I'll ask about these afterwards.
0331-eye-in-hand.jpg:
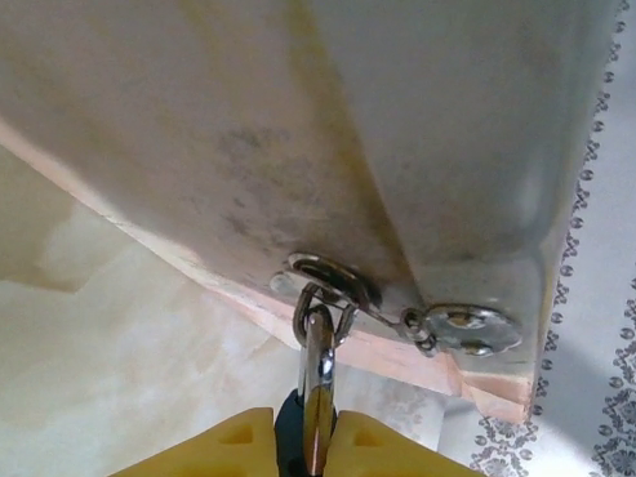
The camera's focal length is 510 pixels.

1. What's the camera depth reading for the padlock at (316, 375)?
The camera is 81 millimeters from the padlock at (316, 375).
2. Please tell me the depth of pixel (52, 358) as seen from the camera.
Approximately 99 millimeters.
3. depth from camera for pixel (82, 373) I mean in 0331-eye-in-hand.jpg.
Depth: 106 millimeters.
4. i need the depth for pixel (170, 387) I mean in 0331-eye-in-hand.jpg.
Estimated at 134 millimeters.
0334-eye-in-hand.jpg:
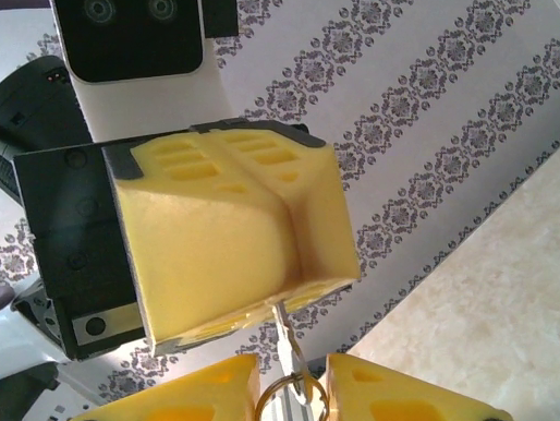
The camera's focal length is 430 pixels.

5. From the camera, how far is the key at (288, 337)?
The key at (288, 337) sits about 90 millimeters away.
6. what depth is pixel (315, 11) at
Close to 625 millimeters.
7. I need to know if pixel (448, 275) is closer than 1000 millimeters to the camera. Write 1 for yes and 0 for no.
1
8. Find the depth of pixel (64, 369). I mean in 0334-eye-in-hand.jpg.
Looks like 726 millimeters.
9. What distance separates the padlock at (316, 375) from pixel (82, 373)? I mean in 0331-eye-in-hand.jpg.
My estimate is 57 millimeters.
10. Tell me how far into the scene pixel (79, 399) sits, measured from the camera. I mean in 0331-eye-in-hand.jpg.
107 millimeters or so.
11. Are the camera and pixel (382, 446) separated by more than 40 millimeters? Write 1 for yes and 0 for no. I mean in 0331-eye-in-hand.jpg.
1
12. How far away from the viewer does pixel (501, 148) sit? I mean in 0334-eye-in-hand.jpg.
The depth is 699 millimeters.
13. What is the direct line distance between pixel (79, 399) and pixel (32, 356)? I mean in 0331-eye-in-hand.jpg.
~17 millimeters
